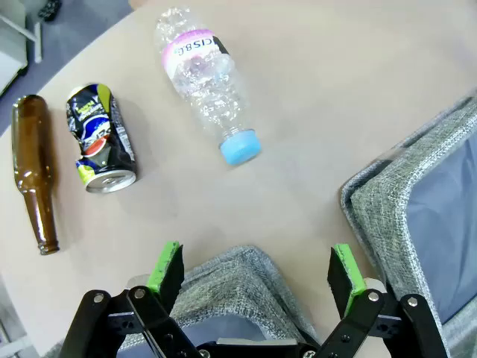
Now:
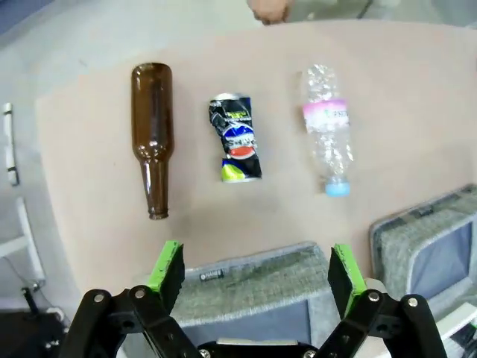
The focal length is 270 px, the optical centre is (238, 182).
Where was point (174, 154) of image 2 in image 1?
[61, 184]
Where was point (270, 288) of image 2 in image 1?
hidden
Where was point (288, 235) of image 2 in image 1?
[205, 243]
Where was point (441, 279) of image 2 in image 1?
out of view
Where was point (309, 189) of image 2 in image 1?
[213, 167]
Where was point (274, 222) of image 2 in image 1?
[179, 229]
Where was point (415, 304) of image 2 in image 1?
on the gripper
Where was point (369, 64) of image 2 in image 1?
out of view
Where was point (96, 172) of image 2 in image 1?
[16, 222]
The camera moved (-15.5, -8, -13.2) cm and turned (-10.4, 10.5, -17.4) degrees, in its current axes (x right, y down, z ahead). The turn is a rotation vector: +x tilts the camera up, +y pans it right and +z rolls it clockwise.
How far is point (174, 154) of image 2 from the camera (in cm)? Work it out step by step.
In image 1: (61, 184)
Lens distortion: too large to triangulate
Depth ≈ 35.8 cm
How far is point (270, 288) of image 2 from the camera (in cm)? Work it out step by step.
In image 1: hidden, so can't triangulate
Depth ≈ 29.3 cm
